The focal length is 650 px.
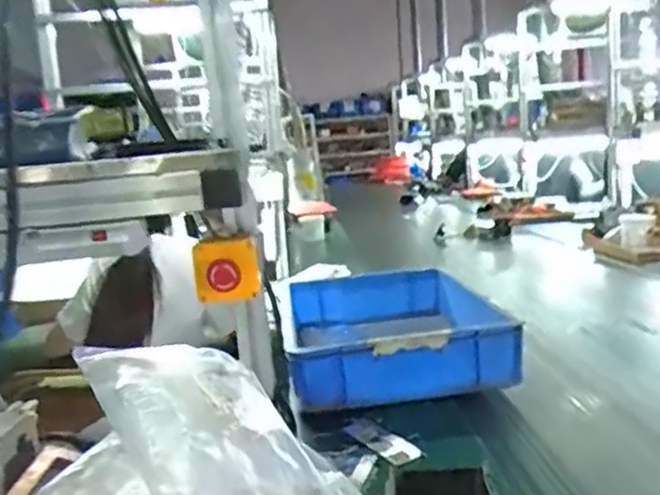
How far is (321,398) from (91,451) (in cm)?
49.1

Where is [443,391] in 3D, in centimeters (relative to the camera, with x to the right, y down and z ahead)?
(20.5, 25.9, 117.3)

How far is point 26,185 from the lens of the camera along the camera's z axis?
0.640 m

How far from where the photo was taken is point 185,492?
0.560m

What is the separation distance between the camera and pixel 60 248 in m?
0.669

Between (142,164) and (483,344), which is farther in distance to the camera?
(483,344)

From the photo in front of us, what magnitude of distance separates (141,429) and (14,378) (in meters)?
0.824

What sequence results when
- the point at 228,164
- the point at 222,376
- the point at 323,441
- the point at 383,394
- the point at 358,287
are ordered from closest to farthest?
the point at 228,164
the point at 222,376
the point at 323,441
the point at 383,394
the point at 358,287

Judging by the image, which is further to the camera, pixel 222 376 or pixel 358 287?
pixel 358 287

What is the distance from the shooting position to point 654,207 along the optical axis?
2.467 m

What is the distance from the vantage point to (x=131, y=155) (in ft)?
2.084

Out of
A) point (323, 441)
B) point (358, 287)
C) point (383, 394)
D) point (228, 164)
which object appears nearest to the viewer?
point (228, 164)

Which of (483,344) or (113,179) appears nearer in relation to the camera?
(113,179)

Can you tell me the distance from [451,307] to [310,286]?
1.226ft

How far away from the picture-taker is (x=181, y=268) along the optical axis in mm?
1461

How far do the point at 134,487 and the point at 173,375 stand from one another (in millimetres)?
121

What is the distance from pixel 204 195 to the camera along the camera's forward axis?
64.4 cm

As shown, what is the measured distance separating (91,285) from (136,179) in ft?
3.482

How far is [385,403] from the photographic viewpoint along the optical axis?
45.85 inches

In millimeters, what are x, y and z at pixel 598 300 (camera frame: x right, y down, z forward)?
(1027, 204, 2496)

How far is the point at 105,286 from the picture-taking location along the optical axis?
1.543 metres

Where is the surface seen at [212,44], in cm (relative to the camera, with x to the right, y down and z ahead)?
(-15.4, -26.5, 85.1)

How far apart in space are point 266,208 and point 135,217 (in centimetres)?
166.5
